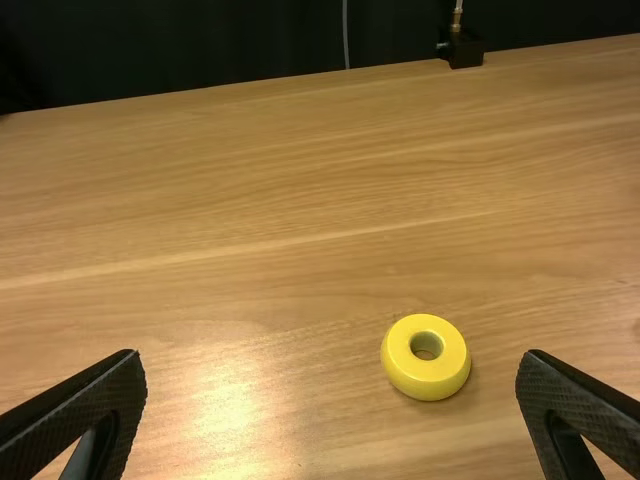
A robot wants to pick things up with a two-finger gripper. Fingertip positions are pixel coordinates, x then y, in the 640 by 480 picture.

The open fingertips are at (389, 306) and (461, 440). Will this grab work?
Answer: Yes

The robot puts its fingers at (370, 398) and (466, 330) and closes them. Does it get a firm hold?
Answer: Yes

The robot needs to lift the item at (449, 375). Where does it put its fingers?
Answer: [[364, 348], [487, 381]]

